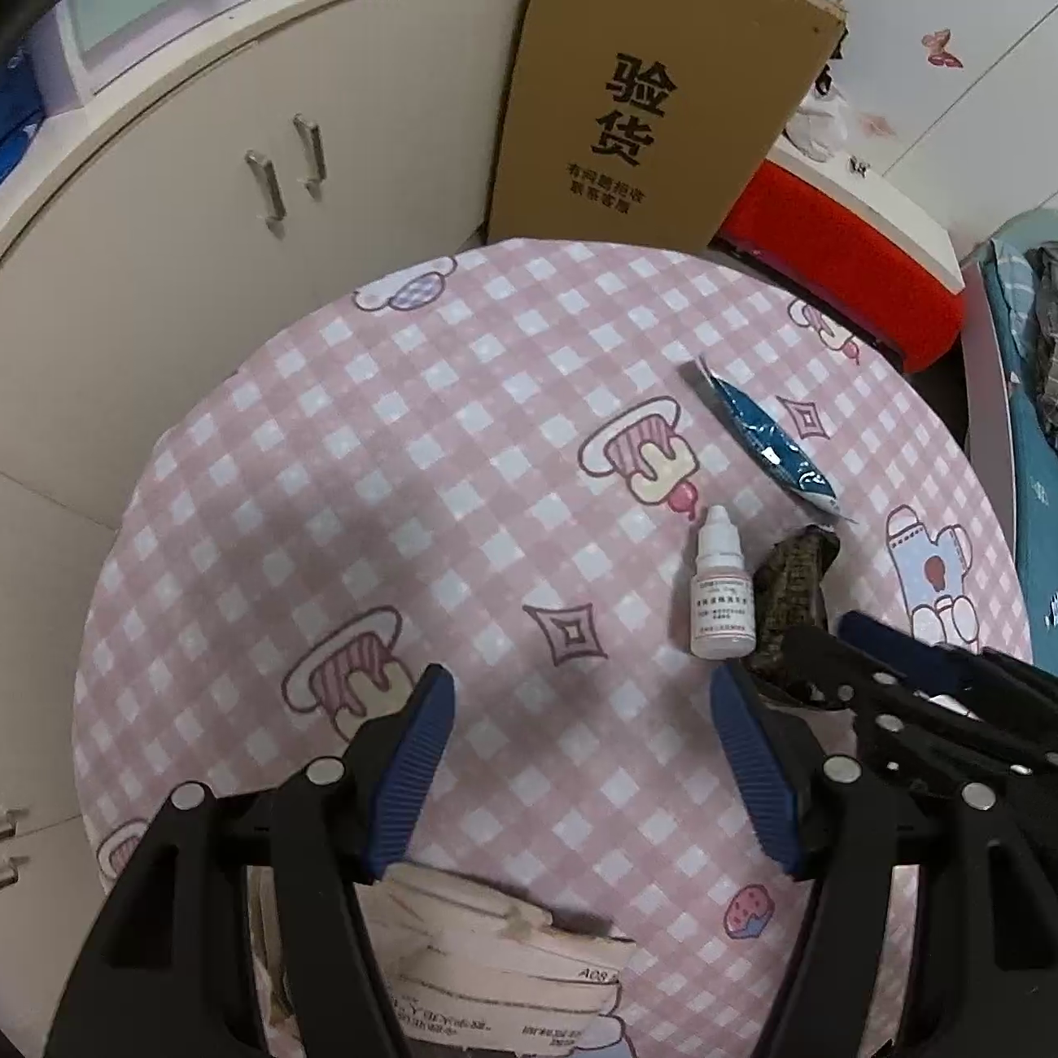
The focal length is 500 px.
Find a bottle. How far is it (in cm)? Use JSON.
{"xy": [719, 602], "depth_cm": 17.3}
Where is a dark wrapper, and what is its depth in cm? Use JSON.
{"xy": [790, 586], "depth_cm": 18.1}
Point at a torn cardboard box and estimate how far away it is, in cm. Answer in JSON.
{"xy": [496, 968], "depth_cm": 13.0}
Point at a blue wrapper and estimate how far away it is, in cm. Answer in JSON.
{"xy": [771, 443], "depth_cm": 20.8}
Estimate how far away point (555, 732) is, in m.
0.172
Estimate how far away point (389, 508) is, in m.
0.176
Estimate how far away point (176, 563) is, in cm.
15.0
